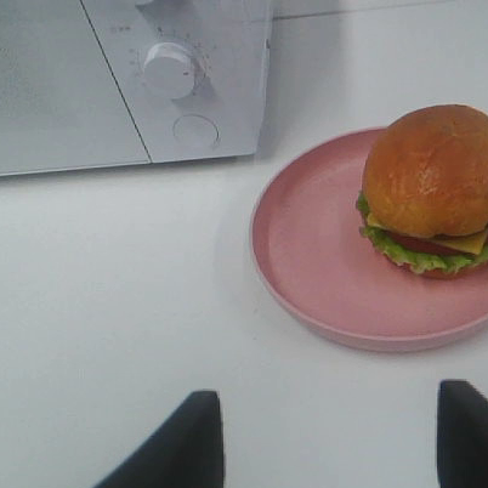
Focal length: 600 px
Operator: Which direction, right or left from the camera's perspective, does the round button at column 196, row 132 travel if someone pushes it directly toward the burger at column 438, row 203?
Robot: right
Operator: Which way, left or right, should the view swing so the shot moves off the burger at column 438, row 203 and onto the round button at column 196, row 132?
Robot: left
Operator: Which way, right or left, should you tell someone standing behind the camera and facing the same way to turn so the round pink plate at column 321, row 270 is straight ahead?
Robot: right
